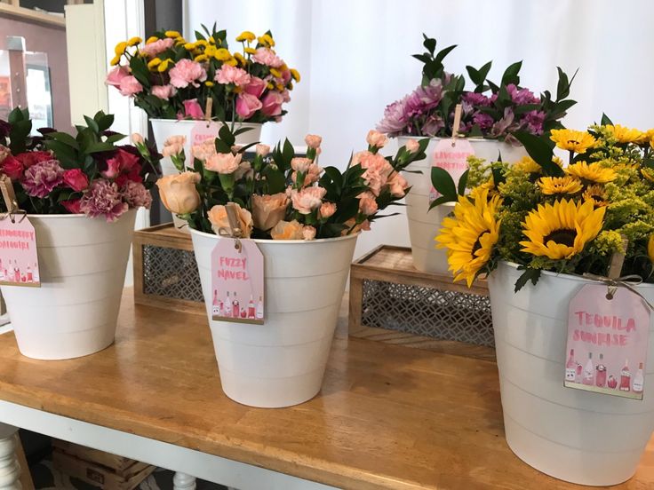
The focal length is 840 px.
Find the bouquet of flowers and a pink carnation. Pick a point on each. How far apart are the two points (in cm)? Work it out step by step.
Bouquet of flowers: at (285, 187), depth ≈ 117.6 cm
Pink carnation: at (103, 201), depth ≈ 128.9 cm
Offset across the image ≈ 28.7 cm
Depth offset = 128.9 − 117.6 = 11.3 cm
Distance = √(offset across the image² + depth offset²) = √(28.7² + 11.3²) = 30.8 cm
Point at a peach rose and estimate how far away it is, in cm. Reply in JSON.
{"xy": [179, 192], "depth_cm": 112.9}
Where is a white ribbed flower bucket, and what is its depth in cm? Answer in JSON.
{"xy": [287, 324], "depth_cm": 117.6}
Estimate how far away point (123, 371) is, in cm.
134.6
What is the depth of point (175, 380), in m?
1.317
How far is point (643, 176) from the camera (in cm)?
104.4
